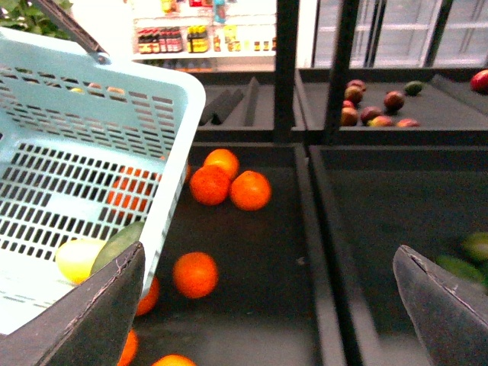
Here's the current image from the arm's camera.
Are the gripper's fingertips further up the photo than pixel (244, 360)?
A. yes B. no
A
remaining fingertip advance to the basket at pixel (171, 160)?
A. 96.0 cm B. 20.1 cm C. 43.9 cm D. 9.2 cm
B
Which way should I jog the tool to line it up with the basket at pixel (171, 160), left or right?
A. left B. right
A
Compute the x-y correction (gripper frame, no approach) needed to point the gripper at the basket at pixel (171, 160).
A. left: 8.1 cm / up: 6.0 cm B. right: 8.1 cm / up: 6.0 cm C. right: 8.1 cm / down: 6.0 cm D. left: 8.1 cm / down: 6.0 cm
D
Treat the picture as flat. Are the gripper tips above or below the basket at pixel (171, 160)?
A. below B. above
A
